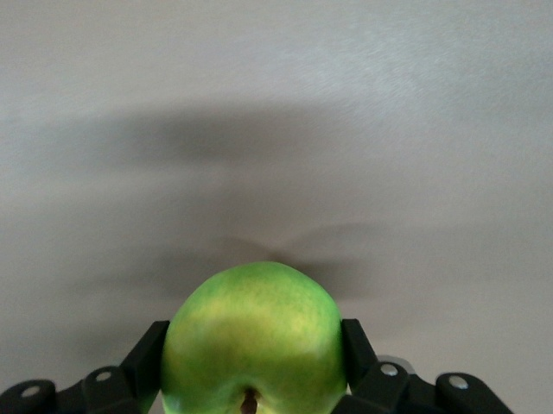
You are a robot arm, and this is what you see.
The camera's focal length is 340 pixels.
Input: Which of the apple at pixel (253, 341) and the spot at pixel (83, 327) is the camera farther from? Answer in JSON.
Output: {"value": "spot at pixel (83, 327)"}
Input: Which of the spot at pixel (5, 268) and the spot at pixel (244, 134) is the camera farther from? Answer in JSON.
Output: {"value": "spot at pixel (5, 268)"}
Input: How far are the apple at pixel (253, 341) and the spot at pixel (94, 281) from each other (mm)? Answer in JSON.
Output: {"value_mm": 146}
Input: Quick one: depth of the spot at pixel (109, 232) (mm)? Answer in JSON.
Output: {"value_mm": 205}
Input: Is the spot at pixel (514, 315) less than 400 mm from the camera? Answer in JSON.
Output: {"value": true}
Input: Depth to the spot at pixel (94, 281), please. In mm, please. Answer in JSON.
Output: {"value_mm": 215}
